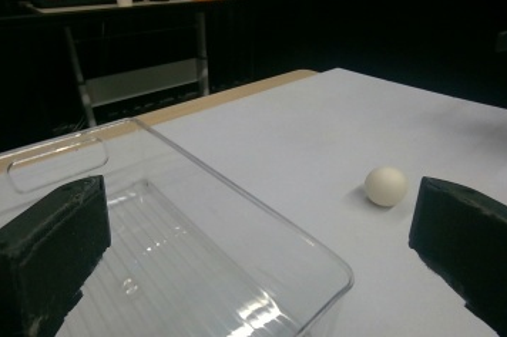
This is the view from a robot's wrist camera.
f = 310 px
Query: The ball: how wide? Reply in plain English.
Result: Approximately 41 millimetres.
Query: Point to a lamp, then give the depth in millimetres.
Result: I don't see the lamp anywhere in the frame.
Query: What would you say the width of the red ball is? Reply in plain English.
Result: I can't see the red ball here.
